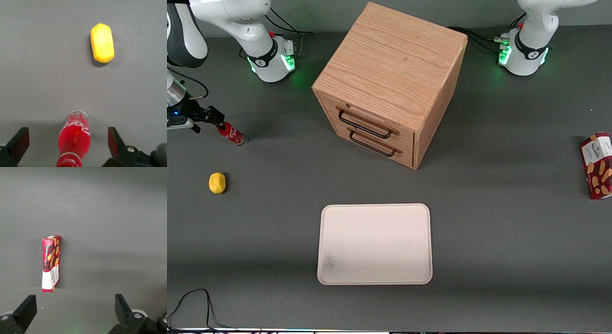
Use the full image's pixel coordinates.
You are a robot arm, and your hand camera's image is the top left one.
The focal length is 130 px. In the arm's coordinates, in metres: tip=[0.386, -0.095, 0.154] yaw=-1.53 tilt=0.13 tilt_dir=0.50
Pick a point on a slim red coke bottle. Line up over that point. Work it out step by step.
Slim red coke bottle: at (74, 139)
Spot straight below the gripper: (75, 104)
Gap right in the picture ≈ 0.006 m
Gap up in the picture ≈ -0.024 m
Picture right, in the arm's axes = (cos(yaw), sin(yaw)) = (cos(-1.53), sin(-1.53)) = (0.041, -0.999)
Picture up, in the arm's axes = (-sin(yaw), cos(yaw)) = (0.999, 0.041)
Move = gap right * picture right + gap up * picture up = 0.006 * (0.041, -0.999) + (-0.024) * (0.999, 0.041) = (-0.024, -0.007) m
Goal = tip + move = (0.386, -0.095) + (-0.024, -0.007) = (0.362, -0.102) m
Distance to move = sqrt((-0.024)^2 + (-0.007)^2) = 0.025 m
Lined up before moving (within 0.02 m)? 0.025 >= 0.02, so no
